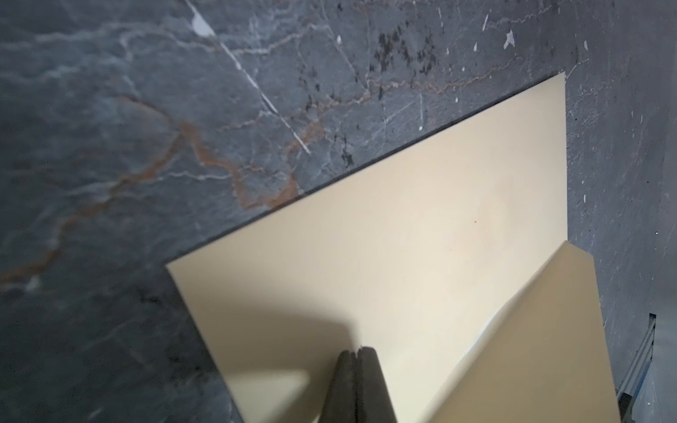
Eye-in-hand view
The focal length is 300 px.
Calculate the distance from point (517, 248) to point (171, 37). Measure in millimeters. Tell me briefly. Point (171, 37) lies at a distance from point (517, 248) of about 173 millimetres.
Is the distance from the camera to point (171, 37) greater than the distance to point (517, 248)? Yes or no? No.
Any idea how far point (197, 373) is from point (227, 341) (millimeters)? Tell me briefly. Taking depth into account, point (197, 373) and point (227, 341) are 9 millimetres apart.
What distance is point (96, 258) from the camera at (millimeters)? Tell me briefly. Looking through the camera, point (96, 258) is about 61 millimetres away.
